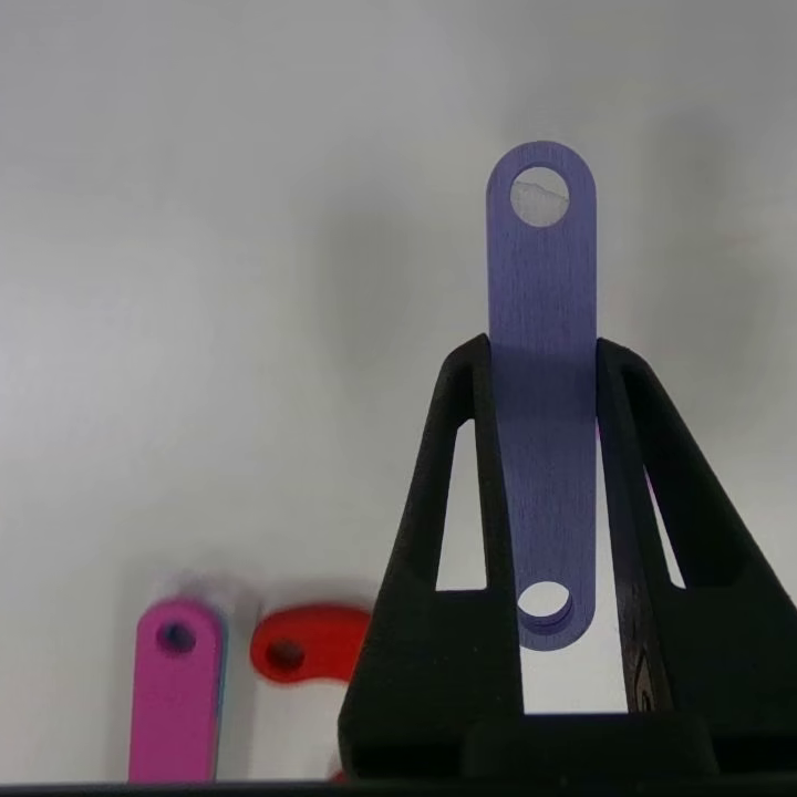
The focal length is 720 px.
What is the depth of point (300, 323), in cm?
16.9
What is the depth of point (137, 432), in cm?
17.4
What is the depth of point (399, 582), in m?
0.082
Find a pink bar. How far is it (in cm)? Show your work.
Location: (178, 627)
Edge pixels: (132, 689), (219, 694)
Apparent size = sqrt((219 - 132)**2 + (694 - 689)**2) = 87 px
Real size ~ 2.1 cm
Depth = focal length * real size / apparent size = 720 * 2.1 / 87 = 17.4 cm
